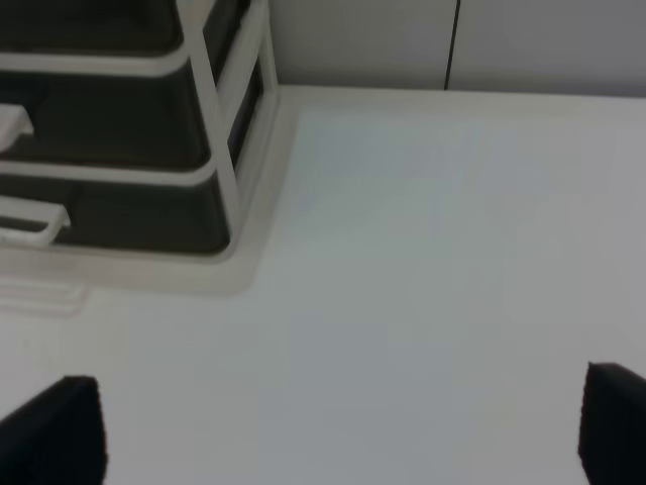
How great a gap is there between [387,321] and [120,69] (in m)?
0.253

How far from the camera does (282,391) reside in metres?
0.432

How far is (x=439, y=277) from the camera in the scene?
488mm

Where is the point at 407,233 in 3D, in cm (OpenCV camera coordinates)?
(6.8, -0.8, 51.3)

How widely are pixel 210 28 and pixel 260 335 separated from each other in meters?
0.222

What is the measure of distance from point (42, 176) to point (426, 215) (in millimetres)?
299

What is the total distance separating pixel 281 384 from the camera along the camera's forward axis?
0.435m

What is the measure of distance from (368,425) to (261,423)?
0.073 metres

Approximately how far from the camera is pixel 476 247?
50.5cm

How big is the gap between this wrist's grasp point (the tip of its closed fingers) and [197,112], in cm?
30.8

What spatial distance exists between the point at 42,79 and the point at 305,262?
22.7 centimetres

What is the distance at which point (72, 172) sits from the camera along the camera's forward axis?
0.426 m

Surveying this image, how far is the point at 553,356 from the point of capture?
449 millimetres

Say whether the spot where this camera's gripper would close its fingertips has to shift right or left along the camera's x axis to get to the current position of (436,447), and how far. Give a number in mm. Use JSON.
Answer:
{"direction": "right", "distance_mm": 71}

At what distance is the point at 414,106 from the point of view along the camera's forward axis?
60.4cm

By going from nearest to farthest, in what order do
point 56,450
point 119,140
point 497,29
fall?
point 56,450 → point 119,140 → point 497,29

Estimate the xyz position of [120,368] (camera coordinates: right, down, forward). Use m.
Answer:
(-0.146, 0.089, 0.443)

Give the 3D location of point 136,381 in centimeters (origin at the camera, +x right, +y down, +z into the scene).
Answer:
(-13.3, 9.7, 43.6)

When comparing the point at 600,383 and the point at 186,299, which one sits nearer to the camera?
the point at 600,383

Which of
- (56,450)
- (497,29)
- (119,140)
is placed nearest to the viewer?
(56,450)

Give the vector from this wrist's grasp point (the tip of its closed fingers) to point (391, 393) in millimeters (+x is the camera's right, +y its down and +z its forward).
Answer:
(44, 75, 311)

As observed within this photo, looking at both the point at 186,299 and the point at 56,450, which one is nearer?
the point at 56,450

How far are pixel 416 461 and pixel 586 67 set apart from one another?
0.431 meters

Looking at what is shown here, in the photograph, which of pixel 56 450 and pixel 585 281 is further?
pixel 585 281

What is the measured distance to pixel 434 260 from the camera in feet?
1.632

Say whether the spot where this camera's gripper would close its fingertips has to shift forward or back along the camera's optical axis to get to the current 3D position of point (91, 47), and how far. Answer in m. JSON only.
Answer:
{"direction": "forward", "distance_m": 0.233}

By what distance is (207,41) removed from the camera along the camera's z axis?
0.425 m
